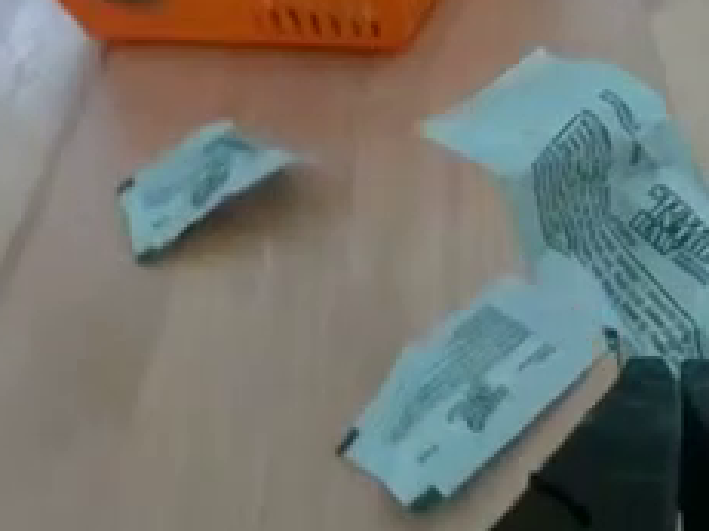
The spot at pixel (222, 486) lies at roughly 0.222 meters from the camera.
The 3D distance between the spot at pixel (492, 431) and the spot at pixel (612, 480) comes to 0.137 meters.
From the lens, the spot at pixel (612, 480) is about 0.073 meters away.
